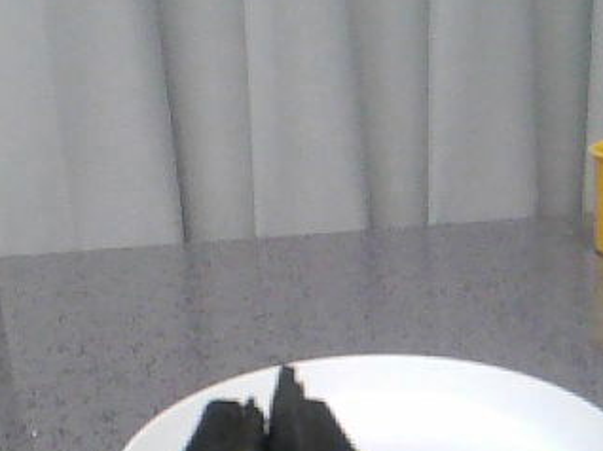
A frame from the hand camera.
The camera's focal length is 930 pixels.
Comparing the spot at (x=232, y=328) and the spot at (x=302, y=431), the smaller distance from the camera belongs to the spot at (x=302, y=431).
A straight line from the spot at (x=177, y=412) to the spot at (x=158, y=338) would be 15.2 cm long.
Between the spot at (x=200, y=383) and the spot at (x=408, y=434), the more distant from the lens is the spot at (x=200, y=383).
The segment joining the spot at (x=302, y=431) and the spot at (x=262, y=18) has a length of 61.4 cm.
The 3D distance between the spot at (x=200, y=383) and the spot at (x=232, y=328) comes to 7.8 cm.
